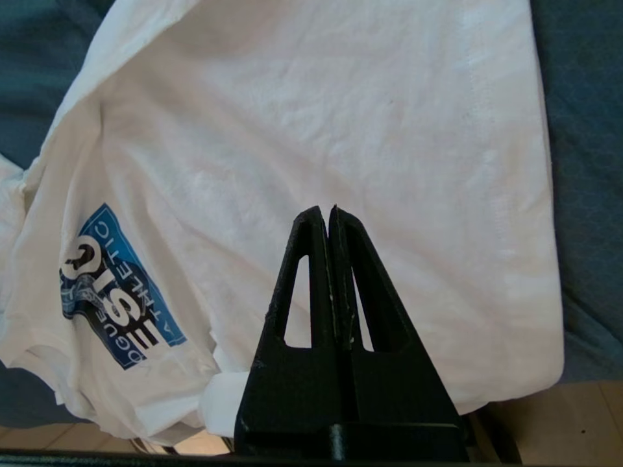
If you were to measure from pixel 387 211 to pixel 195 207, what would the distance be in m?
0.13

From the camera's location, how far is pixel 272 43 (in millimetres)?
233

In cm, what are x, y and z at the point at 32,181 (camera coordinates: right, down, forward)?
(-24.2, -4.5, 34.7)

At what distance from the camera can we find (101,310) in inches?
15.90

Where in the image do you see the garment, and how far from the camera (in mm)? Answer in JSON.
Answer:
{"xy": [326, 130], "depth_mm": 237}

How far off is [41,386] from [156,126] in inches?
18.76

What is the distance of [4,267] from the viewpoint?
443mm

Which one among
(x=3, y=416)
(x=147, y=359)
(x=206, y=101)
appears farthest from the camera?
(x=3, y=416)

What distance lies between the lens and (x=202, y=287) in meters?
0.32

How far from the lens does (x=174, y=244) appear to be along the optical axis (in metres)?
0.31

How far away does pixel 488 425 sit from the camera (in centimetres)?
89.4

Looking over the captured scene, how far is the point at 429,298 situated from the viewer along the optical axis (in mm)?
248

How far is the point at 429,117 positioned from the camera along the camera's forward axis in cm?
21.2

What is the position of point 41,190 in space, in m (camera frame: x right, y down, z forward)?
(-0.230, -0.037, 0.342)

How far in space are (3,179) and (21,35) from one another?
128 millimetres

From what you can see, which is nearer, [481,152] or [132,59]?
[481,152]

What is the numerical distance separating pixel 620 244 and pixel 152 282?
32.3cm

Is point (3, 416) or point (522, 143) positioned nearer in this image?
point (522, 143)
